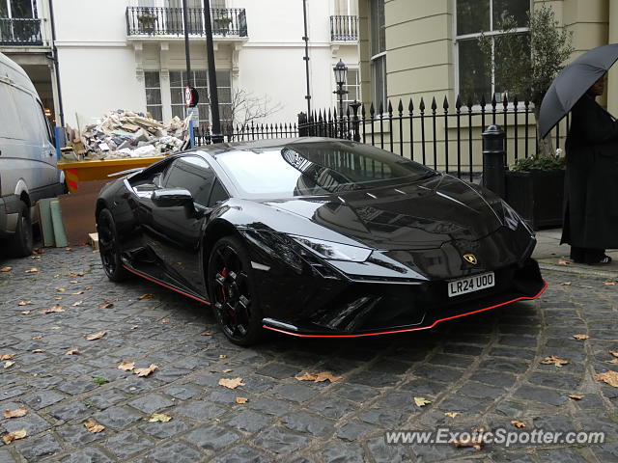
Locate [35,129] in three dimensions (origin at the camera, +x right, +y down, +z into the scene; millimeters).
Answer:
(-4328, -1611, 9734)

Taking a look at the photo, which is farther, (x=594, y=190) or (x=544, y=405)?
(x=594, y=190)

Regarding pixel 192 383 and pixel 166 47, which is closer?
pixel 192 383

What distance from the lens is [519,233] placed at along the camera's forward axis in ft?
13.1

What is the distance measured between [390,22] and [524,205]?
505 centimetres

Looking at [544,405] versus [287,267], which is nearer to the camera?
[544,405]

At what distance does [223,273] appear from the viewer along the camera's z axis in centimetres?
417

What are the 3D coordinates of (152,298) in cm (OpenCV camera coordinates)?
(-146, 63, 573)

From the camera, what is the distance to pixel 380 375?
347 centimetres

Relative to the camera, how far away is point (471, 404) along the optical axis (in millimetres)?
3033

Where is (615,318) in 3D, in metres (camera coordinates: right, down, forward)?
(2.06, 0.59, 4.14)

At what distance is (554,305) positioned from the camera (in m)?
4.53

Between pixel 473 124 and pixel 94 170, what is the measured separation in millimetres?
6087

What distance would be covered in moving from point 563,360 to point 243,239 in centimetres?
202

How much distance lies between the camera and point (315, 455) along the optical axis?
2680mm

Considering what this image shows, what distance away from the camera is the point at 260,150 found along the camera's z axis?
192 inches

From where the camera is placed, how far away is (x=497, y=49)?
8281 millimetres

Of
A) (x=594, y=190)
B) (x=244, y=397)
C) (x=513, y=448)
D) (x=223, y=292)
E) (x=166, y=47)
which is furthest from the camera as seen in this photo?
(x=166, y=47)

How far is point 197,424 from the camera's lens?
3047 mm

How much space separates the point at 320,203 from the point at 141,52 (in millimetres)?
22786

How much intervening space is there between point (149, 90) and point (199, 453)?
953 inches

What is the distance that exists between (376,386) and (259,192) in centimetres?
162

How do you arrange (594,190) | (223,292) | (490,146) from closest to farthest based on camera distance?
(223,292), (594,190), (490,146)
